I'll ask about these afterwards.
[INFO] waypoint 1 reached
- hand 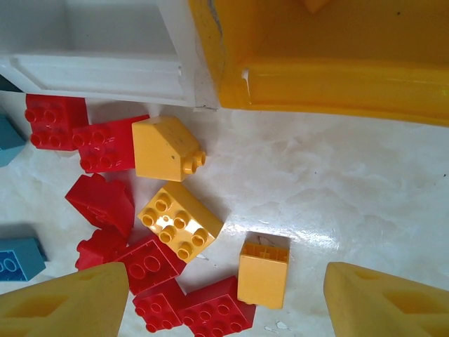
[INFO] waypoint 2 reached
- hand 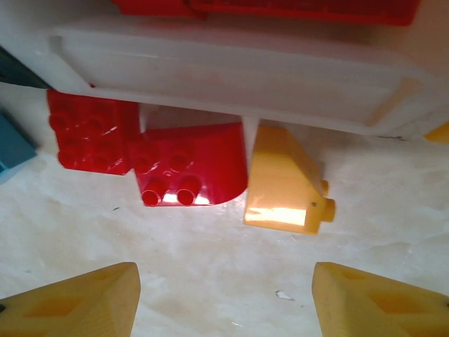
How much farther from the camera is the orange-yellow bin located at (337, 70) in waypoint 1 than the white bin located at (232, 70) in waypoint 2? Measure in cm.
3.3
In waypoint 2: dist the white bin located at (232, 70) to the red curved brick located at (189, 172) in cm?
5.4
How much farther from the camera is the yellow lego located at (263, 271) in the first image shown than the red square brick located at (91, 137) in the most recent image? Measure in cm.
6.2
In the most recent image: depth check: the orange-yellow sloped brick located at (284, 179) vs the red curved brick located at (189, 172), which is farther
red curved brick
